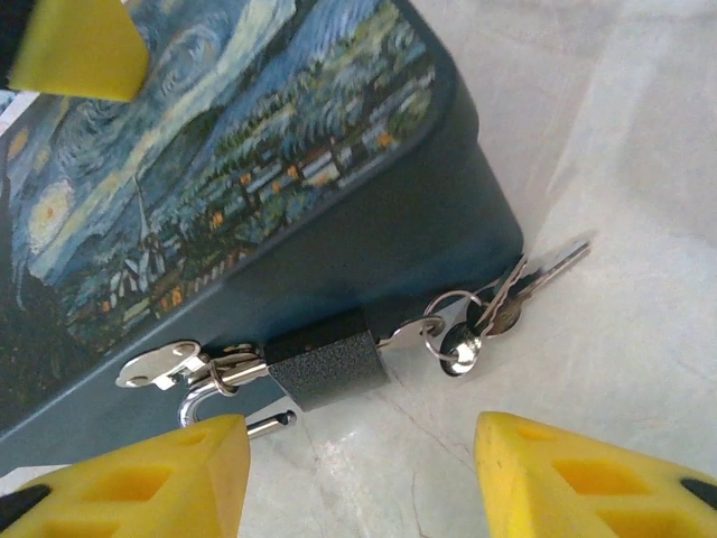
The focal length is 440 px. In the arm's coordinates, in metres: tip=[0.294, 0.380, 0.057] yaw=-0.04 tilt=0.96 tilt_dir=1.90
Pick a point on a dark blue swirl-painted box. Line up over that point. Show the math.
Dark blue swirl-painted box: pixel (292, 176)
Going straight down, the gripper lands at: (428, 442)
Gap right in the image ≈ 0.004 m
Gap up in the image ≈ 0.043 m
Image right, in the arm's axes = (cos(yaw), sin(yaw)) = (cos(-0.04), sin(-0.04)) = (0.999, -0.040)
Image up, in the arm's axes = (-sin(yaw), cos(yaw)) = (0.040, 0.999)
Move = gap right × image right + gap up × image up = 0.004 × (0.999, -0.040) + 0.043 × (0.040, 0.999) = (0.006, 0.043) m
Goal = tip + move = (0.294, 0.380) + (0.006, 0.043) = (0.300, 0.423) m
Distance to move = √(0.006² + 0.043²) = 0.043 m
Lined up before moving (within 0.02 m)? 0.043 ≥ 0.02, so no
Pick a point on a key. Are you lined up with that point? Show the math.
Key: pixel (576, 251)
Going straight down, the gripper lands at: (428, 442)
Gap right in the image ≈ 0.049 m
Gap up in the image ≈ 0.048 m
Image right, in the arm's axes = (cos(yaw), sin(yaw)) = (cos(-0.04), sin(-0.04)) = (0.999, -0.040)
Image up, in the arm's axes = (-sin(yaw), cos(yaw)) = (0.040, 0.999)
Move = gap right × image right + gap up × image up = 0.049 × (0.999, -0.040) + 0.048 × (0.040, 0.999) = (0.051, 0.046) m
Goal = tip + move = (0.294, 0.380) + (0.051, 0.046) = (0.345, 0.426) m
Distance to move = √(0.051² + 0.046²) = 0.069 m
Lined up (within 0.02 m)? 0.069 ≥ 0.02, so no
